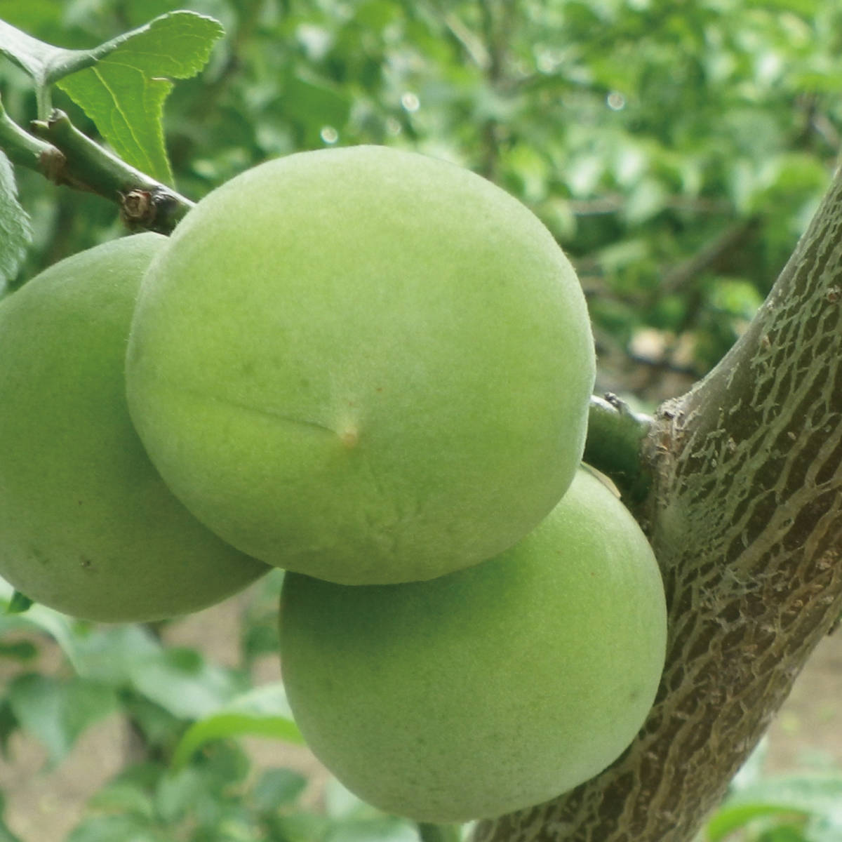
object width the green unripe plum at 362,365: 37 mm
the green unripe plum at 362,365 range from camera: 135 mm
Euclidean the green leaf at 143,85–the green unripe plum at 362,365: 61 mm
